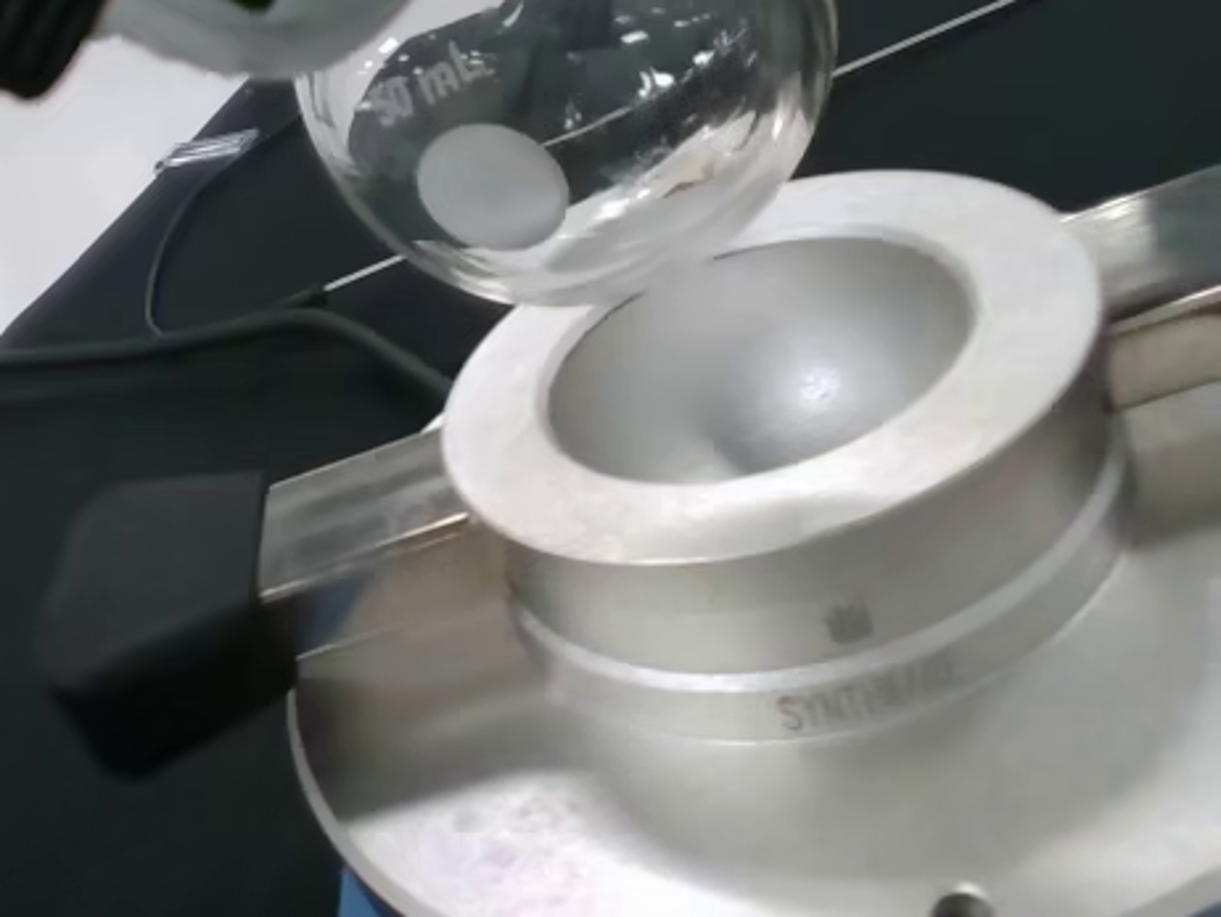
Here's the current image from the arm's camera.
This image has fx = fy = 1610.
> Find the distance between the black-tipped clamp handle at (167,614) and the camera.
About 199 millimetres
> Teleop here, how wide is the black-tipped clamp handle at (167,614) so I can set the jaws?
About 28 millimetres
